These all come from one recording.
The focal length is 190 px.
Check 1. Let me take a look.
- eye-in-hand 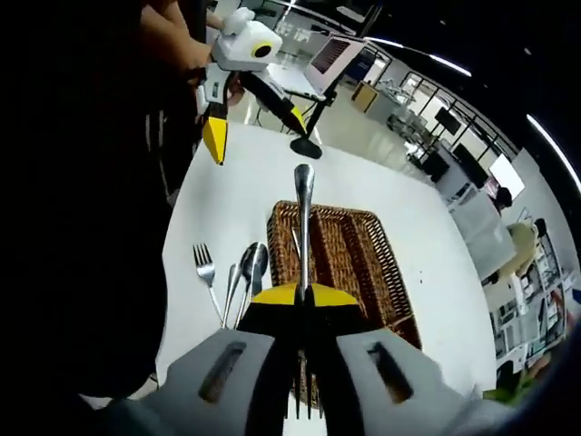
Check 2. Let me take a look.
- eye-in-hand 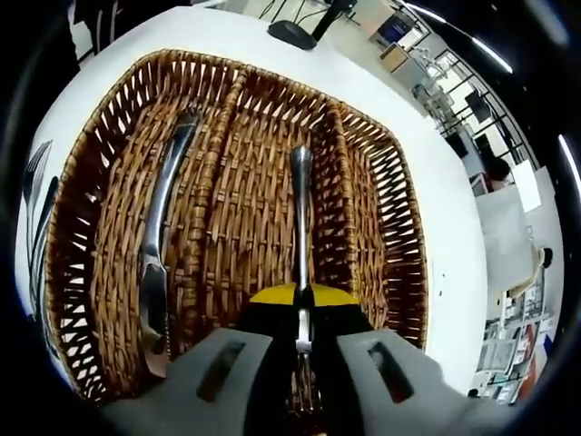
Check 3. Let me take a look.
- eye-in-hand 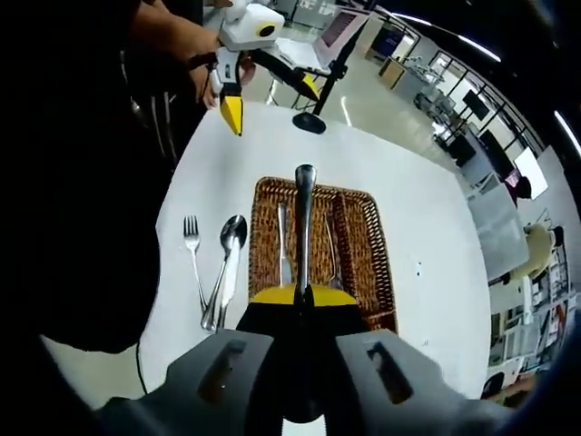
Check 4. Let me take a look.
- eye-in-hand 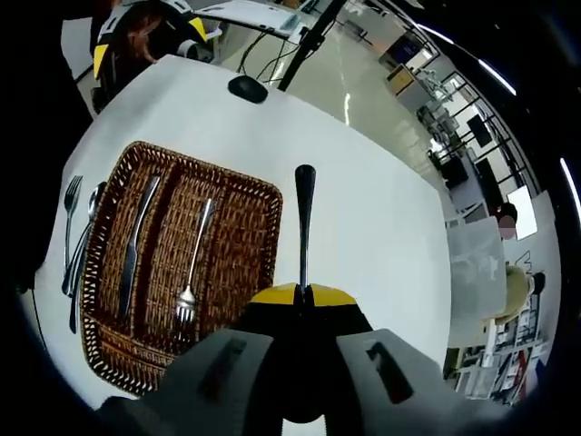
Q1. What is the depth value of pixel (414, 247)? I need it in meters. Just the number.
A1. 0.47

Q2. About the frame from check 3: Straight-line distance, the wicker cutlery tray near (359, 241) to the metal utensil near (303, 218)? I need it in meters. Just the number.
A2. 0.28

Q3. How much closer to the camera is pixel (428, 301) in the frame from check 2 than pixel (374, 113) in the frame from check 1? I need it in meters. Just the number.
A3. 4.16

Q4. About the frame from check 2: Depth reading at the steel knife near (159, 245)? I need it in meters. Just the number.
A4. 0.09

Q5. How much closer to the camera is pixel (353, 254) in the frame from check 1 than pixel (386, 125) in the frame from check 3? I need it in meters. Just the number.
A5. 2.19

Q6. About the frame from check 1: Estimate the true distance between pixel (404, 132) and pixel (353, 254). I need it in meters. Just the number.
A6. 5.48

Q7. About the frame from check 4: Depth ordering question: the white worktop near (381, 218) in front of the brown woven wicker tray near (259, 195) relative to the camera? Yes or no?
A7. No

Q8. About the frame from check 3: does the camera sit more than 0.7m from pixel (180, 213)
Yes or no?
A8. No

